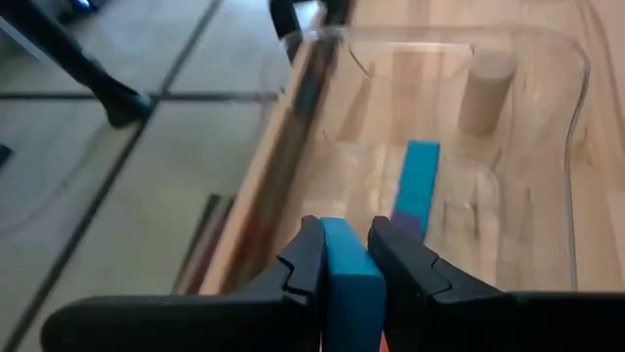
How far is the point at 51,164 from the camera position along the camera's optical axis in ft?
5.68

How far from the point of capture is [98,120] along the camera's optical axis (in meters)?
1.84

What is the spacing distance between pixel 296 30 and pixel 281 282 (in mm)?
383

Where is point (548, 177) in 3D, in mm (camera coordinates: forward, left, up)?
(226, -168, 1)

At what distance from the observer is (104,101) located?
64.69 inches

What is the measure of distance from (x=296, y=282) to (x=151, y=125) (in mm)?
1881

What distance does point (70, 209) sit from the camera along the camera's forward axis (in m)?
1.52

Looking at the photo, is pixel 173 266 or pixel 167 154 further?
pixel 167 154

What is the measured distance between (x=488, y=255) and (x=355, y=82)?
0.20 metres

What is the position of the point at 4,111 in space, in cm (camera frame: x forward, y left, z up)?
(213.9, 212.3, 45.8)

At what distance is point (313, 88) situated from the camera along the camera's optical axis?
32.1 cm

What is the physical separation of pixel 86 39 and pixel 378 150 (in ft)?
9.86

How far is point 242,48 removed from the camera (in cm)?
187.7

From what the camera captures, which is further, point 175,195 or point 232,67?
point 232,67

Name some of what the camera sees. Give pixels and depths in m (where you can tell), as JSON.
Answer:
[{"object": "purple block", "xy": [405, 225]}, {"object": "blue bar", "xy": [418, 181], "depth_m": 0.228}, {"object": "blue block", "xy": [348, 279], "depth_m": 0.071}]

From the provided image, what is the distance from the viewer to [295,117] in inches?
11.73

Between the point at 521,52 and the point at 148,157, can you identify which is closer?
the point at 521,52

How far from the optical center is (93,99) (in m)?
1.97
